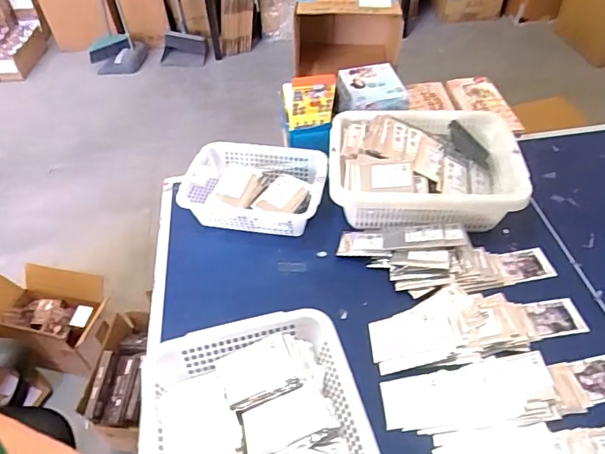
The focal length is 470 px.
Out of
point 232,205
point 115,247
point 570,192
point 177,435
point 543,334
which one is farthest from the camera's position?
point 115,247

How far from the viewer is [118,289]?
7.142ft

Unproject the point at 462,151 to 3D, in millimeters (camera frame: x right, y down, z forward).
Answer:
(320, -151, 952)

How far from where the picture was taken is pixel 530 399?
668mm

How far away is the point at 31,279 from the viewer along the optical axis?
164.3 cm

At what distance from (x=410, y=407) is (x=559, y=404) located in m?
0.21

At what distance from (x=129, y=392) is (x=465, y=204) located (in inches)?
39.42

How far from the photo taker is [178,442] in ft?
2.14

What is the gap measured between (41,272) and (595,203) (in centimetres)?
164.2

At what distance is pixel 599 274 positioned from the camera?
33.53 inches

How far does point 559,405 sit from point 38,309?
158.3cm

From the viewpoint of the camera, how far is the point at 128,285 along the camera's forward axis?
219.5 cm

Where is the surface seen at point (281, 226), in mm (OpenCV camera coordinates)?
(-41, -2, 913)

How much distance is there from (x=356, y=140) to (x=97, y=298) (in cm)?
109.8

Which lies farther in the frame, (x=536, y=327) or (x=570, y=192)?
(x=570, y=192)

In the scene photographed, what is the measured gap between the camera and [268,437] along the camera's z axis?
65.0cm

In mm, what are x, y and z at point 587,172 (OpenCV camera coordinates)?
(620, -118, 1033)

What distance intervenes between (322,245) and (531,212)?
42.7cm

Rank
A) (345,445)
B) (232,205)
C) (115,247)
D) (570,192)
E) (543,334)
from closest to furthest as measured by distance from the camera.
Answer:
(345,445), (543,334), (232,205), (570,192), (115,247)

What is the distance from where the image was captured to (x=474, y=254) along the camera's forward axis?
2.864ft

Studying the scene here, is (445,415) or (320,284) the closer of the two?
(445,415)

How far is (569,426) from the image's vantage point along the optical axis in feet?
2.15

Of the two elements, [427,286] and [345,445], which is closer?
[345,445]
